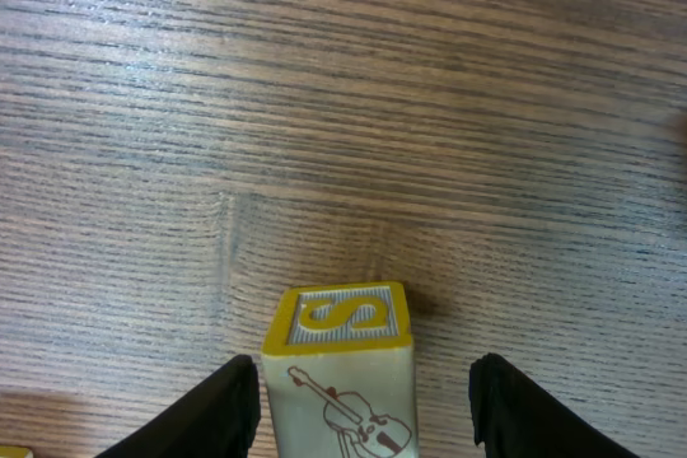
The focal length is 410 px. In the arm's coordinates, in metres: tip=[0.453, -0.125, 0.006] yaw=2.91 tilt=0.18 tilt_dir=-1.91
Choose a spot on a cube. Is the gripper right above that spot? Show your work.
Cube: pixel (337, 345)
Going straight down, the gripper lands at: (367, 376)
Offset right in the image ≈ -0.006 m
Offset up in the image ≈ 0.015 m
Image right, in the arm's axes = (cos(yaw), sin(yaw)) = (cos(2.91), sin(2.91)) = (-0.973, 0.230)
Image up, in the arm's axes = (-sin(yaw), cos(yaw)) = (-0.230, -0.973)
Move = offset right · image right + offset up · image up = -0.006 · (-0.973, 0.230) + 0.015 · (-0.230, -0.973) = (0.002, -0.016) m
New position = tip + move = (0.453, -0.125) + (0.002, -0.016) = (0.455, -0.141) m
Length of the move = √(0.002² + (-0.016)²) = 0.016 m
Lined up (within 0.02 m)? 0.016 < 0.02, so yes
